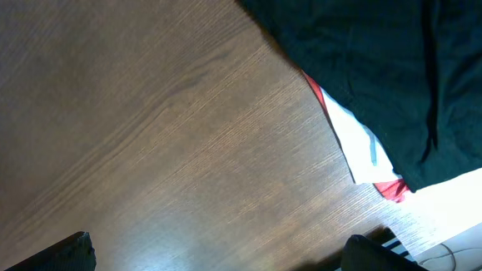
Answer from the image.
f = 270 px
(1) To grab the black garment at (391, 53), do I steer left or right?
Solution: Right
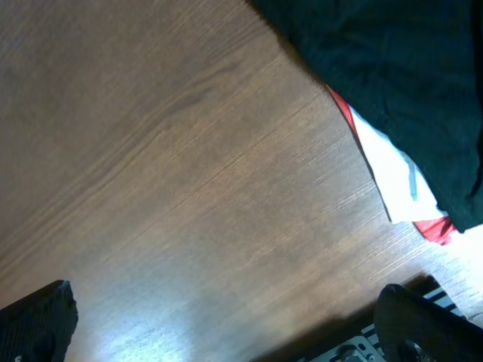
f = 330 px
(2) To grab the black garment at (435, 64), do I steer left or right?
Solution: Right
